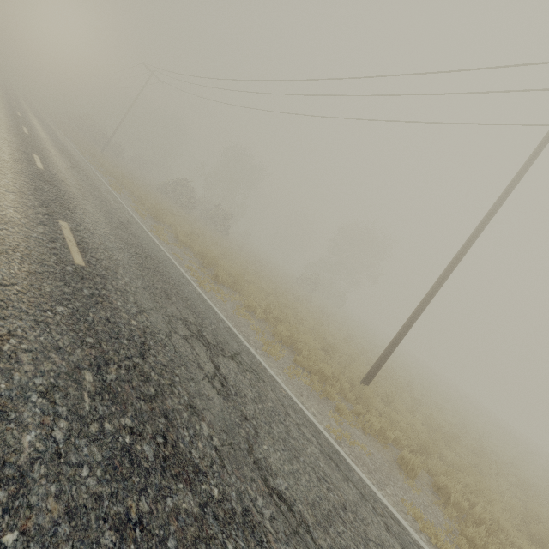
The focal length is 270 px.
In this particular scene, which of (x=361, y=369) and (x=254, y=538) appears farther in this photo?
(x=361, y=369)

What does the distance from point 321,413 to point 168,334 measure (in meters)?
4.01

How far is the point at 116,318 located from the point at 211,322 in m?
2.65

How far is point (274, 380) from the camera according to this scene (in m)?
6.07

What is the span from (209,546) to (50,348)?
2.55m

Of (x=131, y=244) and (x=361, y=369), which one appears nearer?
(x=131, y=244)

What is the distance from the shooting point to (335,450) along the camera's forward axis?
4980 mm

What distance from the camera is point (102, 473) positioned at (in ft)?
7.41

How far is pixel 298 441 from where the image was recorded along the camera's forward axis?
175 inches

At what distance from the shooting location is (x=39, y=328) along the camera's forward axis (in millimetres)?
3225

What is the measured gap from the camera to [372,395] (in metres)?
8.34

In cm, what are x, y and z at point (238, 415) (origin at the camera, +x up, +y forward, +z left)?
(-206, 402, 53)

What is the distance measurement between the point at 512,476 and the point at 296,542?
1349 cm

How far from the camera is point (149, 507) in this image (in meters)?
2.24

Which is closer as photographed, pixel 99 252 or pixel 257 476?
pixel 257 476

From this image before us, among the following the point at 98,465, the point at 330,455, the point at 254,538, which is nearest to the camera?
the point at 98,465

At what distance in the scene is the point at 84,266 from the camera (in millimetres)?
5211

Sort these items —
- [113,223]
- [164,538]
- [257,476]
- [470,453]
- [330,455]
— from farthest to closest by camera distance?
[470,453], [113,223], [330,455], [257,476], [164,538]

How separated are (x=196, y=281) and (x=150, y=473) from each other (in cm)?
764

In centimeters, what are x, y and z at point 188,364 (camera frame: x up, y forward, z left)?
(-145, 439, 138)

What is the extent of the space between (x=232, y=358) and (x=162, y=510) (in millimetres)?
3373

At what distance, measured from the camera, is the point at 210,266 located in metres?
12.6
